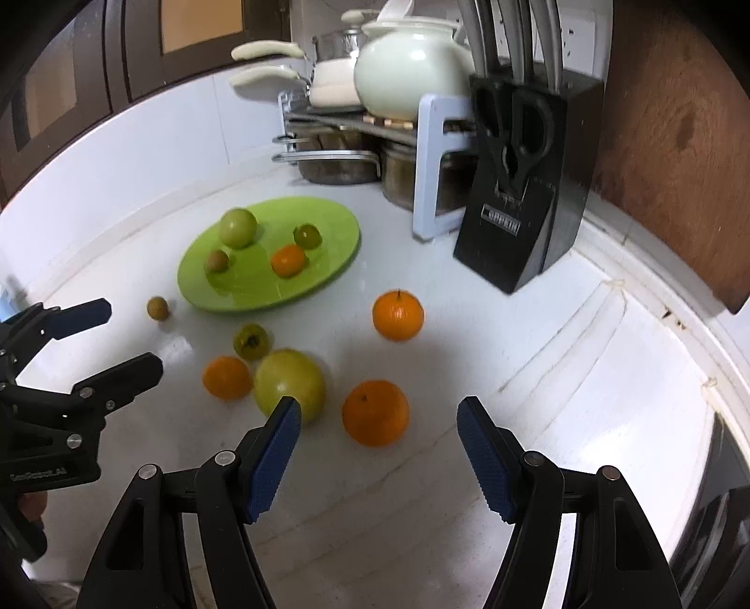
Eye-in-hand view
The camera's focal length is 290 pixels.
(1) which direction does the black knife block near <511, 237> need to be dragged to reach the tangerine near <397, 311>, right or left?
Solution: left
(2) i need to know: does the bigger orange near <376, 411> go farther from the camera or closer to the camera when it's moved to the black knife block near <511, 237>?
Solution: farther
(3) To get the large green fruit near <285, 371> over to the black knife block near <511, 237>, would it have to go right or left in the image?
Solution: right
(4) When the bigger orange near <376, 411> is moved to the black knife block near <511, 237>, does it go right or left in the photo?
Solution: right
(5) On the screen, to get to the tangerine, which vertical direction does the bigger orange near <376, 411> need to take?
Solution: up
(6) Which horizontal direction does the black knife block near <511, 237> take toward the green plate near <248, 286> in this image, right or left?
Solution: left
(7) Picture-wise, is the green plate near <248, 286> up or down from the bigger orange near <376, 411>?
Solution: up
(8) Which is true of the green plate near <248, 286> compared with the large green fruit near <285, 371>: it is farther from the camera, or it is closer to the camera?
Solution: farther
